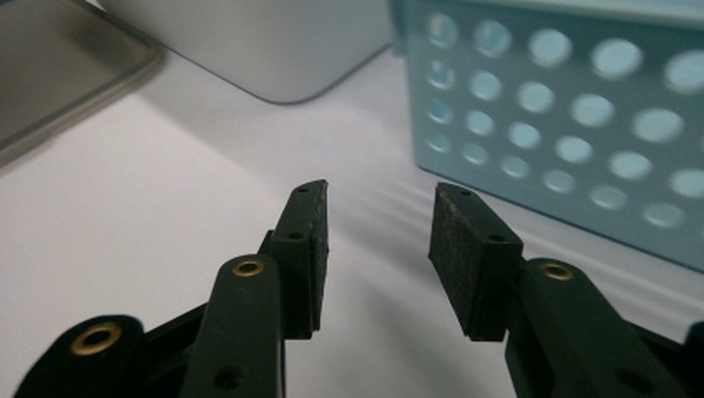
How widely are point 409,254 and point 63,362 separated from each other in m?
0.109

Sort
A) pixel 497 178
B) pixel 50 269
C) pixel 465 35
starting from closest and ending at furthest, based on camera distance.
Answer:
pixel 465 35 < pixel 497 178 < pixel 50 269

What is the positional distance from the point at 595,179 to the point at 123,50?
325mm

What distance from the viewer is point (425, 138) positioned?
5.75 inches

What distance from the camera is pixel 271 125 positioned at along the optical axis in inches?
7.96

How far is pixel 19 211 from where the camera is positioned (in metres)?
0.190

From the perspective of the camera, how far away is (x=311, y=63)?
191 mm

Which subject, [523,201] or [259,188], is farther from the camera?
[259,188]

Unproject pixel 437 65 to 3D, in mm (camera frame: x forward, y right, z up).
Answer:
(117, 28, 43)

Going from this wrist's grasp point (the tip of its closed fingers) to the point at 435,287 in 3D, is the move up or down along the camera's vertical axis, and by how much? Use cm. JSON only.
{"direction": "down", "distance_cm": 2.6}

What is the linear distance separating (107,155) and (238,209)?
0.102m

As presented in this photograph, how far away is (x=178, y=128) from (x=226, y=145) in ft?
0.130

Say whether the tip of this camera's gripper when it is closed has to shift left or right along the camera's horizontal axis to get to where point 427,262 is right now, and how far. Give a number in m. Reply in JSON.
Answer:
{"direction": "right", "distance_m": 0.020}

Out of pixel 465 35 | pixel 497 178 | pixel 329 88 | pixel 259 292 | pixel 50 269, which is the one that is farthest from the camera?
pixel 329 88

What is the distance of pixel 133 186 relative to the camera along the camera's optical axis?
0.189 meters

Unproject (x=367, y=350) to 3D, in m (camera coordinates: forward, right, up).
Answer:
(0.122, 0.006, -0.051)

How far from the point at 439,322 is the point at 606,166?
72 millimetres

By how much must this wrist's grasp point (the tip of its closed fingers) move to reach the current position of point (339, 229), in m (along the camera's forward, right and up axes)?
(0.040, -0.014, -0.007)

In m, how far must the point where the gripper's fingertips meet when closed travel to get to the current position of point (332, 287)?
0.040

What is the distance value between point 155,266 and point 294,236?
0.109 m

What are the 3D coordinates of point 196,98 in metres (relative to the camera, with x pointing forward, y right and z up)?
(0.229, -0.099, 0.064)

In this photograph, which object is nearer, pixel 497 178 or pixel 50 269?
pixel 497 178

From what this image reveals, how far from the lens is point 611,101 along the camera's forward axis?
3.70 inches

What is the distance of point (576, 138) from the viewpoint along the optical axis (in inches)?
4.23

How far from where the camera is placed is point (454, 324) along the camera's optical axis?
122 mm

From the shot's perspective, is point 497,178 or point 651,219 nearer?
point 651,219

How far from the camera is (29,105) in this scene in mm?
254
